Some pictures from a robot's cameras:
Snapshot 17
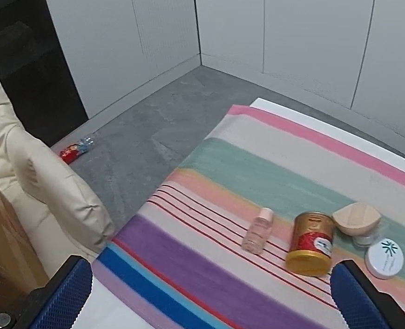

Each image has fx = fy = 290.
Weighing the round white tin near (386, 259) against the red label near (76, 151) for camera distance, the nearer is the round white tin.
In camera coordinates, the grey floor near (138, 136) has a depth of 1248 mm.
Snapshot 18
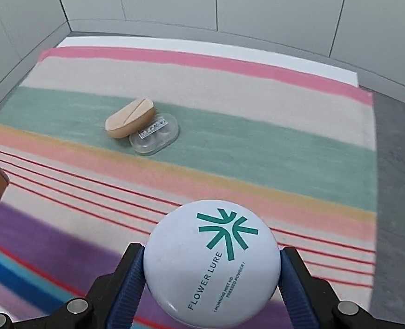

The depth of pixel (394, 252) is 659 mm.
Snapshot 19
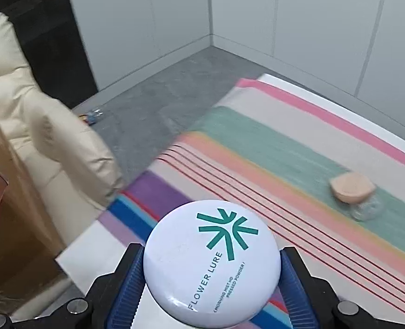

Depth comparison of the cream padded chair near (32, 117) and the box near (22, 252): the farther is the cream padded chair.
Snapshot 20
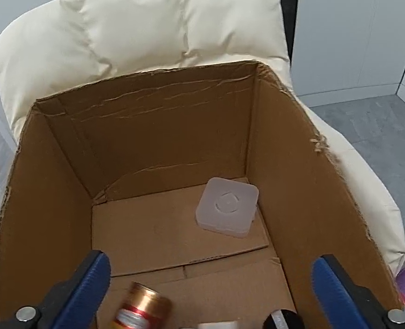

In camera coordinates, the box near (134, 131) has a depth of 369 mm.
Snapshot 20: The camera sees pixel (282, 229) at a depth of 343 mm.
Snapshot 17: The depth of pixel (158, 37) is 1318 mm.
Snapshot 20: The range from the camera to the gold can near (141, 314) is 284 mm.
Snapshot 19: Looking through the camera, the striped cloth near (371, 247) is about 333 mm away.
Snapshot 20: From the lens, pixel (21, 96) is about 379 mm away.
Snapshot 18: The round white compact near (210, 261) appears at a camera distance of 106 mm.
